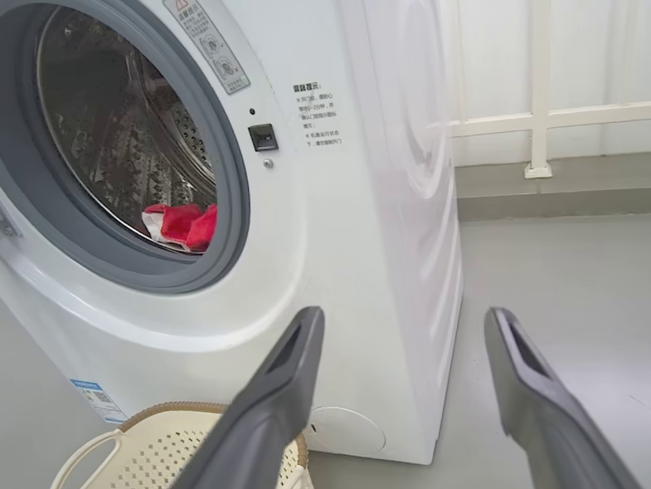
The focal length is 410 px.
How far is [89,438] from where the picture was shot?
30.95 inches

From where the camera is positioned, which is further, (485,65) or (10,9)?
(485,65)

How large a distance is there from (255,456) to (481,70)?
1148 mm

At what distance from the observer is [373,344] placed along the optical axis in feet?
1.361

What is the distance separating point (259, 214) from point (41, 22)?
1.002 ft

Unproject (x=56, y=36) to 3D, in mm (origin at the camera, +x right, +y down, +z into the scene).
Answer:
(-306, -239, 509)

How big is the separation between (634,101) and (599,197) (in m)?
0.283

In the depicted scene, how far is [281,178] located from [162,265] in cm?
25.2

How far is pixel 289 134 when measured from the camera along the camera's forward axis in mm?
333

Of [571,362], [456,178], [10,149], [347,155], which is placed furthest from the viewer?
[456,178]

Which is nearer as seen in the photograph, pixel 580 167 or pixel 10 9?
pixel 10 9

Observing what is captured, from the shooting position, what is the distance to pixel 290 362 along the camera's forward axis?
0.273ft

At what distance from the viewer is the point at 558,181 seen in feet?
3.252

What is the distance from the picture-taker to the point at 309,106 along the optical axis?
31.0 centimetres

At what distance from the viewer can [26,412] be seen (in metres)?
0.912

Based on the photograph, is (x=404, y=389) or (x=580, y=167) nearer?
(x=404, y=389)

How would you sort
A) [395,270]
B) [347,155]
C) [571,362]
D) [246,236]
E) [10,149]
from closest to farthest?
[347,155], [395,270], [246,236], [10,149], [571,362]

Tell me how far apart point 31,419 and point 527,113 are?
131.6 centimetres

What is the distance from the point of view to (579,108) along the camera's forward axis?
37.61 inches

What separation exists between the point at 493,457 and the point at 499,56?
0.930m

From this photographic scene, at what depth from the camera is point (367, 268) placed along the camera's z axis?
1.203 feet

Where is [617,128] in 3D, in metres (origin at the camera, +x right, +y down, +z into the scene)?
(0.809, -0.327, 1.018)

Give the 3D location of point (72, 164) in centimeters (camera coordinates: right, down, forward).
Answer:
(-32.7, -10.4, 58.0)
